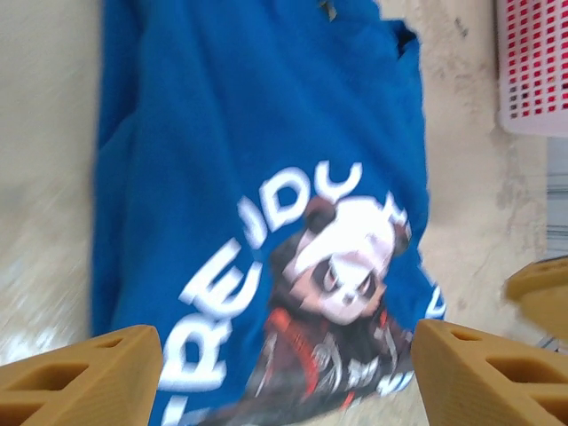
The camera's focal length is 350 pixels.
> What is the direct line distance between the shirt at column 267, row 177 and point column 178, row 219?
5.3 centimeters
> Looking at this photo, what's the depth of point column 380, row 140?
21.8 centimeters
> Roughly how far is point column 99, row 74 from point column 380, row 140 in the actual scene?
15.9 centimeters
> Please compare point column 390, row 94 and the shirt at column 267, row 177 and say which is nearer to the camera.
the shirt at column 267, row 177
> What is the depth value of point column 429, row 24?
33.7 centimeters
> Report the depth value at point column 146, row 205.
14.3 centimeters
